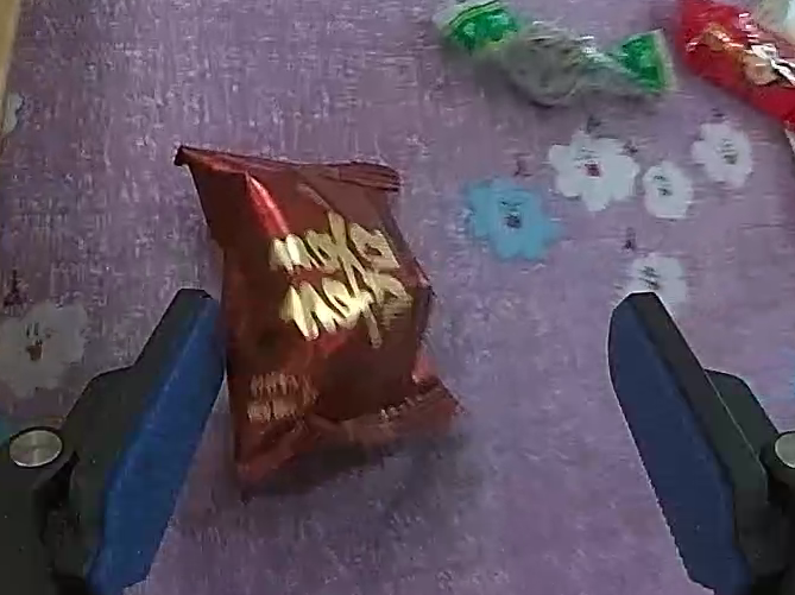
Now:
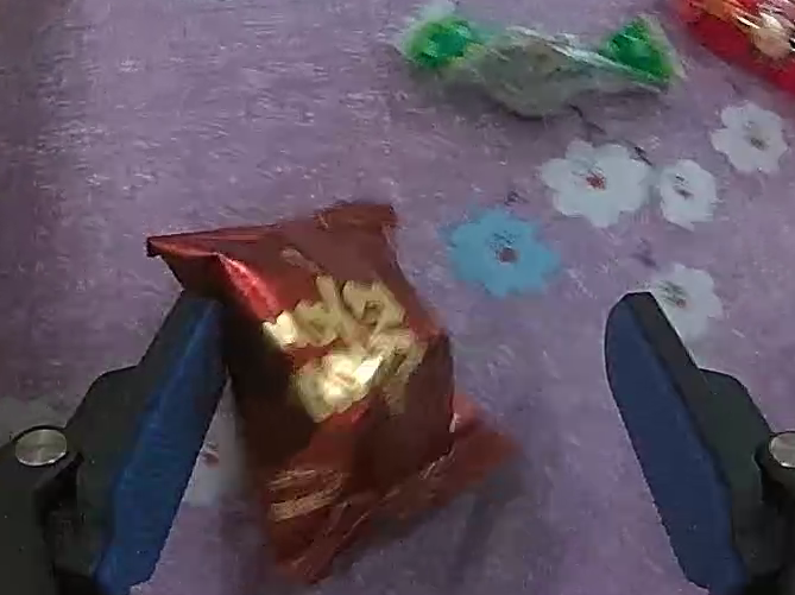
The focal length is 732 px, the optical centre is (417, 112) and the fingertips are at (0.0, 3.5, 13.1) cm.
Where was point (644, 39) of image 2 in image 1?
[649, 51]
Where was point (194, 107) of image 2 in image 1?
[241, 47]
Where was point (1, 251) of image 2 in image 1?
[46, 155]
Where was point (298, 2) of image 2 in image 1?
out of view
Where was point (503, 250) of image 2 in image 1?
[509, 215]
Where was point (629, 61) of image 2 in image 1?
[635, 68]
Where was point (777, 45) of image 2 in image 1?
[762, 73]
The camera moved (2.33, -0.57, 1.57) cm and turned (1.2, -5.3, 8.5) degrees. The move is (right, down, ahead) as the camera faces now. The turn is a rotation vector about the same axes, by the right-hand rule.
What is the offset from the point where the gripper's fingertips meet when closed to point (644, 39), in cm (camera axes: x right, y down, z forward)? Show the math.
Same point in image 1: (649, 51)
Lens distortion: small
Without the rotation = (649, 51) rotated by (-1.2, 5.3, -8.5) degrees = (714, 25)
Disparity in x = 714 − 644 = 70 px
Pixels from centre = 714 − 417 = 297 px
Depth = (focal length × move right − pixels from centre × move ahead) / disparity = (732 × 2.33 − 297 × 1.57) / 70 = (1705.56 − 466.29) / 70 = 1239.27 / 70 = 17.7 cm
Right of the camera ≈ 5.7 cm
Down from the camera ≈ -1.8 cm
Offset = (right, down, depth) − fingertips = (5.7, -1.8, 17.7) − (0.0, 3.5, 13.1) = (5.7, -5.3, 4.6) cm
Would closing now pinch that exact spot? no
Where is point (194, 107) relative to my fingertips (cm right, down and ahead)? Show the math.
Same point in image 1: (241, 47)
Lens distortion: small
Without the rotation = (241, 47) rotated by (-1.2, 5.3, -8.5) degrees = (305, 85)
Disparity in x = 305 − 194 = 111 px
Pixels from centre = 305 − 417 = -112 px
Depth = (focal length × move right − pixels from centre × move ahead) / disparity = (732 × 2.33 − (-112) × 1.57) / 111 = (1705.56 − (-175.84)) / 111 = 1881.4 / 111 = 16.9 cm
Right of the camera = (x − centre x) × depth / focal length = (194 − 417) × 16.9 / 732 = -5.1 cm
Down from the camera = (y − centre y) × depth / focal length = (107 − 112) × 16.9 / 732 = -0.1 cm
Offset = (right, down, depth) − fingertips = (-5.1, -0.1, 16.9) − (0.0, 3.5, 13.1) = (-5.1, -3.6, 3.8) cm
Would closing now pinch that exact spot? no
